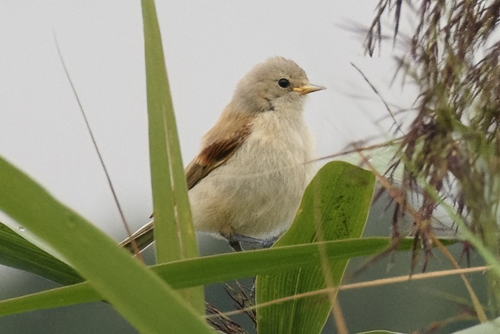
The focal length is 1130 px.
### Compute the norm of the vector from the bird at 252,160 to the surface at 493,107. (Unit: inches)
6.4 in

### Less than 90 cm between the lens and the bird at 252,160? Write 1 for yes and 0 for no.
1

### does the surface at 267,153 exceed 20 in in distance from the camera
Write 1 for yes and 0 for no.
0

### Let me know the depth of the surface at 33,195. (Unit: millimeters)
216 mm

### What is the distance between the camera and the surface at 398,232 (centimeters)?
25.2 cm

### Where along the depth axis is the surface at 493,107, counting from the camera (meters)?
0.248 m

